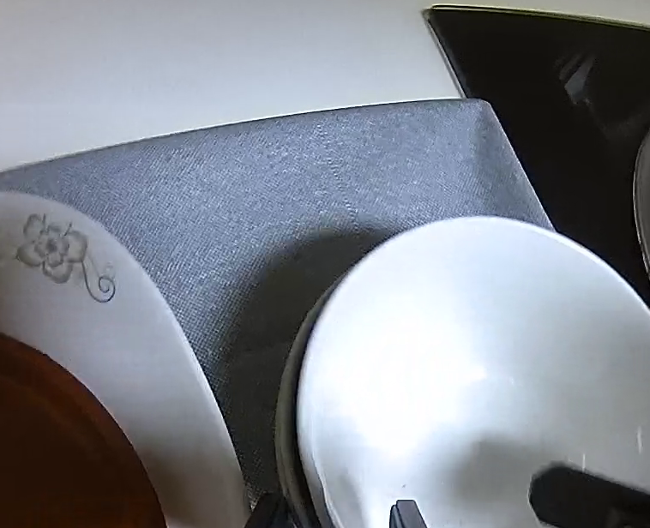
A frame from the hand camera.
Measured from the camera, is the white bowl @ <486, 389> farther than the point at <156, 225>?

no

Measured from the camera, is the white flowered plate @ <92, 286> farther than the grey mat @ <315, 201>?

no

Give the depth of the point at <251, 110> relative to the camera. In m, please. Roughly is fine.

0.26 meters

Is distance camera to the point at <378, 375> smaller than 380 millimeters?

yes

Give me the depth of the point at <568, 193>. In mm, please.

281 millimeters

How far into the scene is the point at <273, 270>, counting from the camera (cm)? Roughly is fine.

22 centimeters

